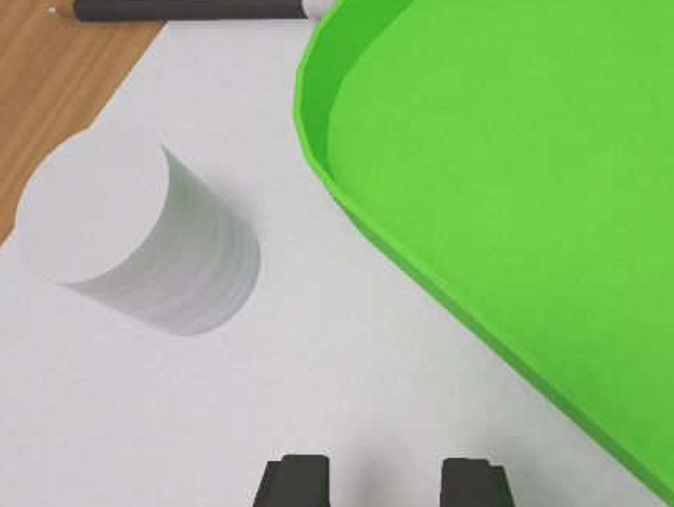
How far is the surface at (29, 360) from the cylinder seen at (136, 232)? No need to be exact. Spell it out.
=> nine centimetres
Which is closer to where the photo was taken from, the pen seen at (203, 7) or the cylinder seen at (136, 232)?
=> the cylinder
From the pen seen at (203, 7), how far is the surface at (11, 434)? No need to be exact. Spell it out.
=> sixteen centimetres
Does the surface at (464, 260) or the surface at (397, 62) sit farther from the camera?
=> the surface at (397, 62)
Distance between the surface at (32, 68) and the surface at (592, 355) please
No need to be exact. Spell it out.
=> twenty-four centimetres
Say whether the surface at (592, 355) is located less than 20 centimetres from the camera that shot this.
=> yes
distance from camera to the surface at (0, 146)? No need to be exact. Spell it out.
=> twenty-five centimetres
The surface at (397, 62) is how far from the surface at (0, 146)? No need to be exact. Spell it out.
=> sixteen centimetres
